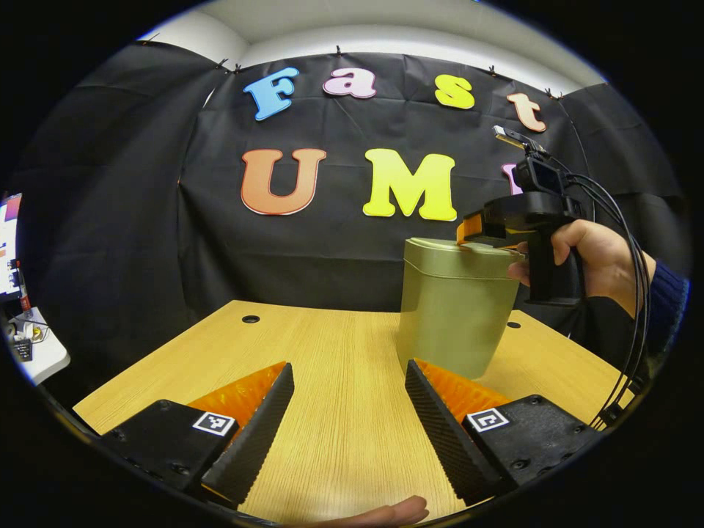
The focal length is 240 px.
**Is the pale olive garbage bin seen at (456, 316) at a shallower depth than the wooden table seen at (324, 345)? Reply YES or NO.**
YES

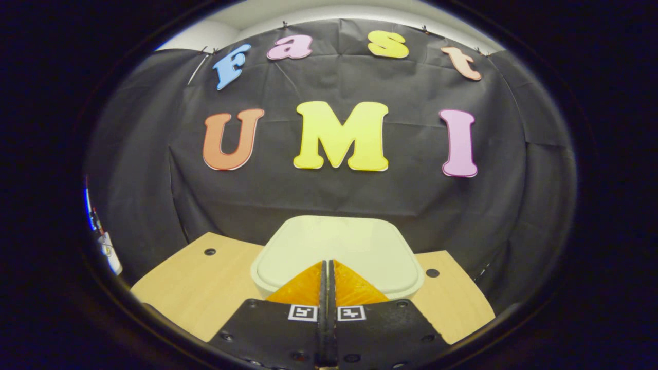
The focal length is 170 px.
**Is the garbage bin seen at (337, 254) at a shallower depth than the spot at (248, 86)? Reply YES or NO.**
YES

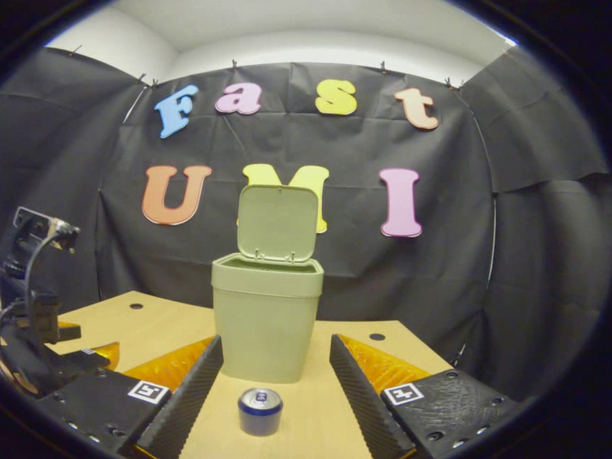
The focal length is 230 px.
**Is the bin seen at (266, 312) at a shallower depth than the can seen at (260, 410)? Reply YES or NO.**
NO

